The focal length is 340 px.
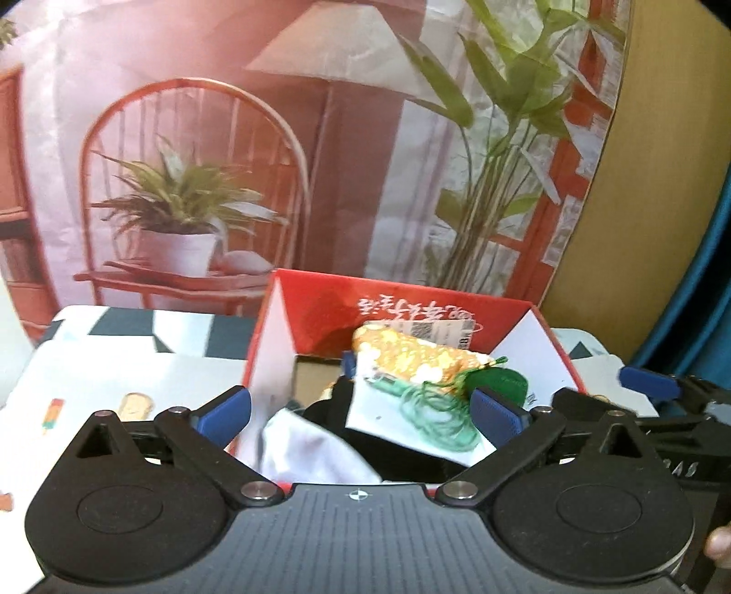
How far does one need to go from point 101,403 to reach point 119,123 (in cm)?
36.0

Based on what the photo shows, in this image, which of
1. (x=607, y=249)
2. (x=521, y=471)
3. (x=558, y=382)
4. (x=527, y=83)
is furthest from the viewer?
(x=607, y=249)

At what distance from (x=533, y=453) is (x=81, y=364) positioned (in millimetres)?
434

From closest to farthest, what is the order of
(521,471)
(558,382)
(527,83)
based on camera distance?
(521,471)
(558,382)
(527,83)

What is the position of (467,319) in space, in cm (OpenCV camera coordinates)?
(11.6, 1.3, 35.6)

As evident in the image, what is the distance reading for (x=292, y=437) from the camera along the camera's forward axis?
196mm

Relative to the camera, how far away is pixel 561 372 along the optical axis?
28.0 cm

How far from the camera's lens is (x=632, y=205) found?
0.45 m

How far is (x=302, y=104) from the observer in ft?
1.21

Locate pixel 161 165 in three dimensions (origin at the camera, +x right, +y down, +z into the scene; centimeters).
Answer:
(-27.1, -19.4, 37.9)

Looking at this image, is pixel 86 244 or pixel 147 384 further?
pixel 86 244

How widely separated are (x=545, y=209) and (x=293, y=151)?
1.344ft

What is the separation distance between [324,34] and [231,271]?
36.8 cm

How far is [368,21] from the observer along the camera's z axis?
0.31 m

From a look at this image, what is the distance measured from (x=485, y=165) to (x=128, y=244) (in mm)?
557

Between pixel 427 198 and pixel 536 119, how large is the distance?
0.22 meters

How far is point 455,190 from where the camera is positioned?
0.47 metres

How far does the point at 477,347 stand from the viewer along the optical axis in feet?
1.24

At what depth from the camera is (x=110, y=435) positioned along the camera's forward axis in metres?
0.07

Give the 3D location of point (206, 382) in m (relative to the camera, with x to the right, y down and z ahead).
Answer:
(-0.163, 0.080, 0.330)

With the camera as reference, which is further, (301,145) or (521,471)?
(301,145)

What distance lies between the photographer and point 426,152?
43.0cm

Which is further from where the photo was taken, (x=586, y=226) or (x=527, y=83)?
(x=586, y=226)
